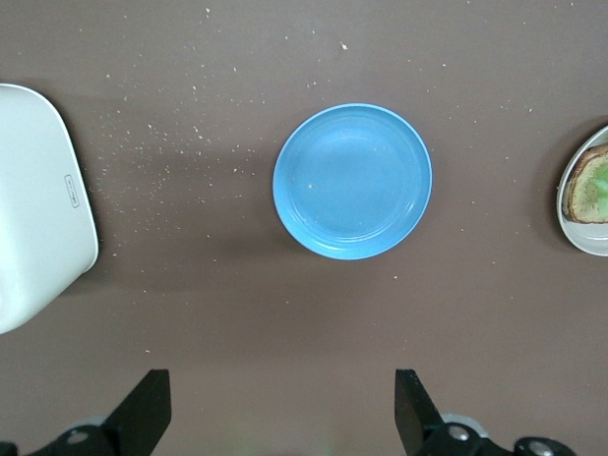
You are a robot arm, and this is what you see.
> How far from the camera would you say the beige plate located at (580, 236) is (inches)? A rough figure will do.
21 in.
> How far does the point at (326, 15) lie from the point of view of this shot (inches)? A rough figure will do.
17 in.
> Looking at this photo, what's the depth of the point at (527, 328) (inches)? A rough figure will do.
24 in.
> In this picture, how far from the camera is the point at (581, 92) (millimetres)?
478 mm.
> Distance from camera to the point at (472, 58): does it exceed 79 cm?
No.
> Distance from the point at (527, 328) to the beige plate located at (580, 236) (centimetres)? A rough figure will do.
17 cm.
